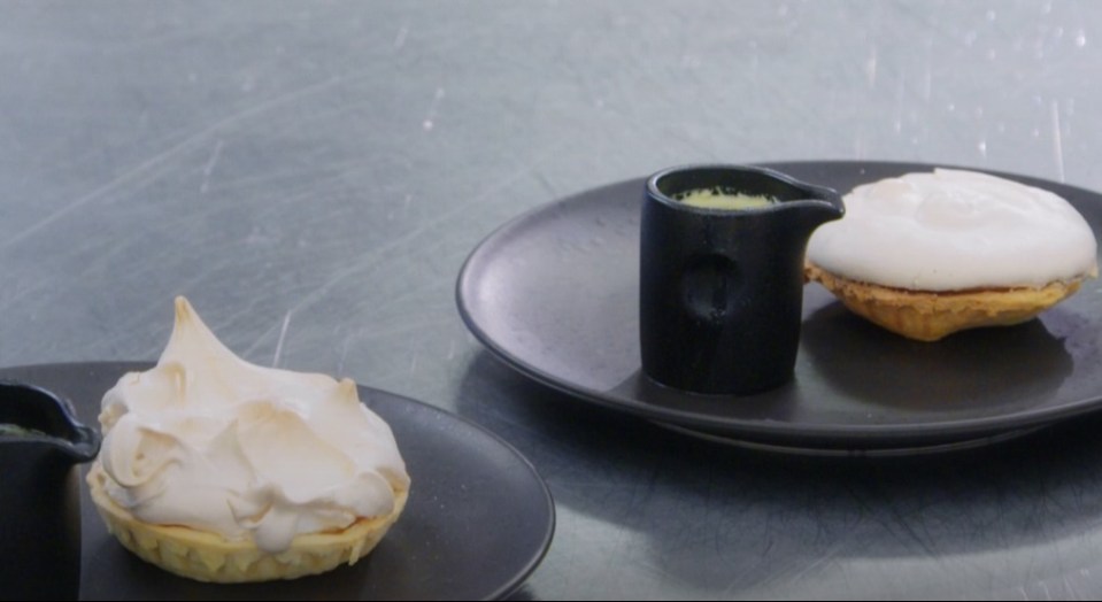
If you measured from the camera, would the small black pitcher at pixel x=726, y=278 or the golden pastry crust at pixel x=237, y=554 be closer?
The golden pastry crust
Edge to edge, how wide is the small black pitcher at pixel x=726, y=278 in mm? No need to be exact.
Around 55 millimetres
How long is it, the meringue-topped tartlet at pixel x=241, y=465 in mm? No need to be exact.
Around 90 millimetres
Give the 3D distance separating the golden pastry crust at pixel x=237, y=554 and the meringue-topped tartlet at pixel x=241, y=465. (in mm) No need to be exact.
Around 26 millimetres
